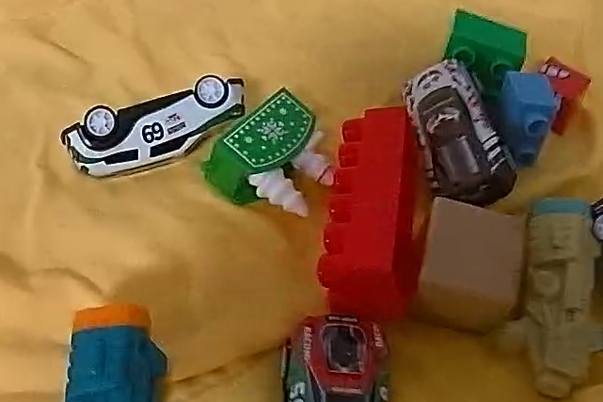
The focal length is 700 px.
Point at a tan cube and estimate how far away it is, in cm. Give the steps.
Position in the image: (468, 262)
Opposite edges: (461, 329), (484, 208)
Size in pixels = sqrt((484 - 461)^2 + (329 - 208)^2) = 123 px
True size: about 3.7 cm
Distance = focal length * true size / size in pixels = 700 * 3.7 / 123 = 21.1 cm
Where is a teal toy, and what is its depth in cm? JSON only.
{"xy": [111, 398], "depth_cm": 16.9}
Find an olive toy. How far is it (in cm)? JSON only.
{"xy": [558, 295], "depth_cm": 20.7}
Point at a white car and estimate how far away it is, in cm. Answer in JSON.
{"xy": [153, 135], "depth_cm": 22.2}
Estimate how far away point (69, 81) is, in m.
0.251
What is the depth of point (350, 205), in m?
0.211
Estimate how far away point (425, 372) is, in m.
0.207
